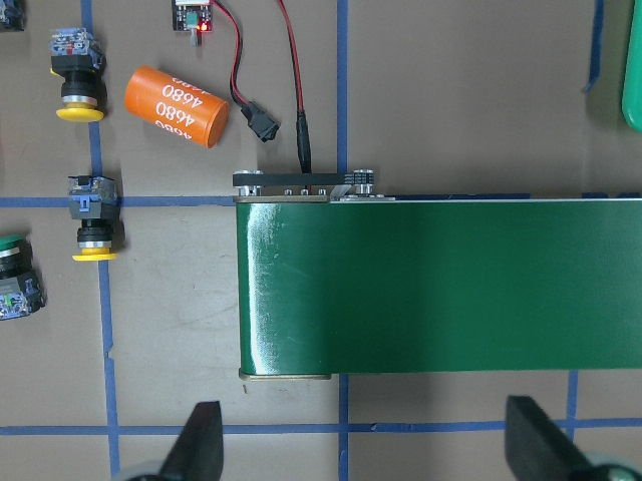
In the photo, the plain orange cylinder is found to the left of the gripper.
To line up on the plain orange cylinder, the camera view shows the gripper should go up.
The remaining forward travel before the fingers are even with the plain orange cylinder is 25.9 cm.
